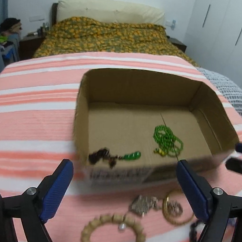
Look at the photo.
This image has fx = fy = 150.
front-most of point column 186, row 189, the green pendant at column 132, row 156: point column 186, row 189
3D distance between the green pendant at column 132, row 156 and the yellow floral cover at column 105, row 37: 1637 mm
camera-to-open cardboard box at column 222, row 116 distance: 246 mm
the yellow floral cover at column 105, row 37 z distance from camera: 1488 mm
camera depth of point column 106, row 93: 290 mm
which nearer point column 96, row 112 vs point column 36, row 20: point column 96, row 112
point column 2, row 113 depth (from camera): 249 mm
